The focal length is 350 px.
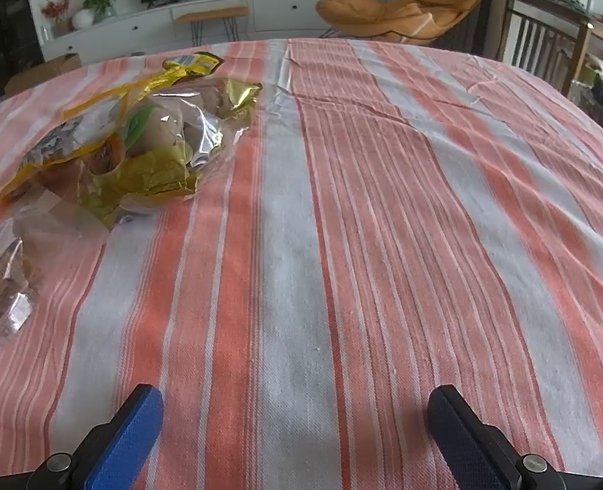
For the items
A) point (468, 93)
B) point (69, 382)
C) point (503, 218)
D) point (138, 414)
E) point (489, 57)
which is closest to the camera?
point (138, 414)

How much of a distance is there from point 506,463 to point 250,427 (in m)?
0.079

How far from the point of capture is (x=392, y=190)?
0.636ft

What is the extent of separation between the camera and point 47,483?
1.91 inches

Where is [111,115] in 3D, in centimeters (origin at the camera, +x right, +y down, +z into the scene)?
(-10.7, -7.8, 17.4)

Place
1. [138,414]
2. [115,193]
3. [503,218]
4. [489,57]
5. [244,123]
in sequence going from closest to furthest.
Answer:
[138,414] → [115,193] → [503,218] → [244,123] → [489,57]

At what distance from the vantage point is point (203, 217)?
178 millimetres

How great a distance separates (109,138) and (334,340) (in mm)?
137

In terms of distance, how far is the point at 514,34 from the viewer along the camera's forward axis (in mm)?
1599

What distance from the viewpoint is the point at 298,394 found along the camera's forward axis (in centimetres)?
11.3

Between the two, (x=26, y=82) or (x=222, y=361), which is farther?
(x=26, y=82)

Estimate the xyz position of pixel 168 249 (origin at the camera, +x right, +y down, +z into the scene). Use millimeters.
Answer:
(-64, 1, 162)

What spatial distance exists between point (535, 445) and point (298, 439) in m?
0.088

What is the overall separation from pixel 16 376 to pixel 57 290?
48 millimetres

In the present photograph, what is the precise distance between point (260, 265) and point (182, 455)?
85 millimetres

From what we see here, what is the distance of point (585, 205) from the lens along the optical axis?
19.7cm

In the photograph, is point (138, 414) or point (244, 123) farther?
point (244, 123)

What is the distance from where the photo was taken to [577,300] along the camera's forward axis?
139 mm

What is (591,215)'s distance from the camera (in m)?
0.189

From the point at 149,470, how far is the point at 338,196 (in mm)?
155

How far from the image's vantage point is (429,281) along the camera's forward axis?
147mm

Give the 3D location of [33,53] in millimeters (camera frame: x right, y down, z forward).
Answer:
(-2265, -1774, 2091)

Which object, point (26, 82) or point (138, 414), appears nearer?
point (138, 414)
